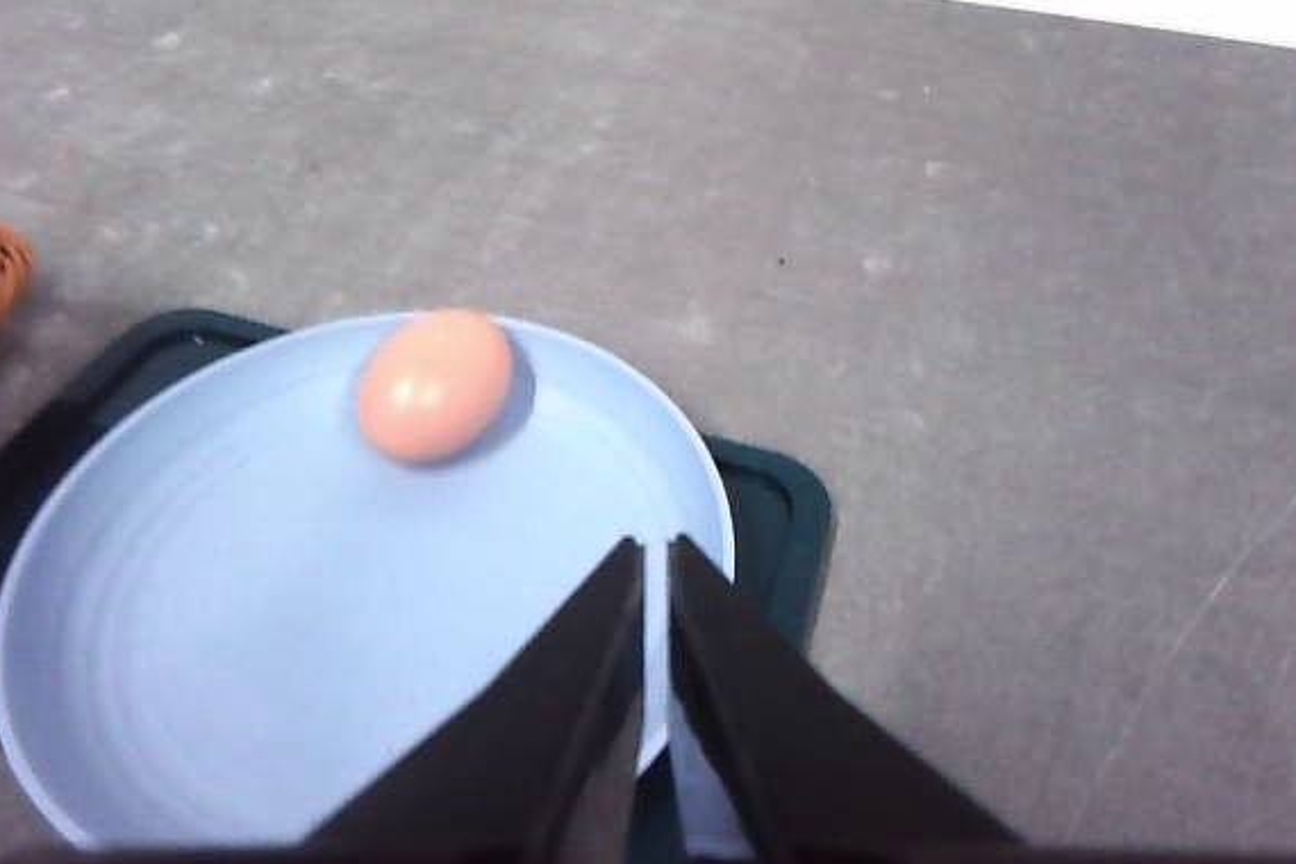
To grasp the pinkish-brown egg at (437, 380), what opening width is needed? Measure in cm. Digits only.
5.6
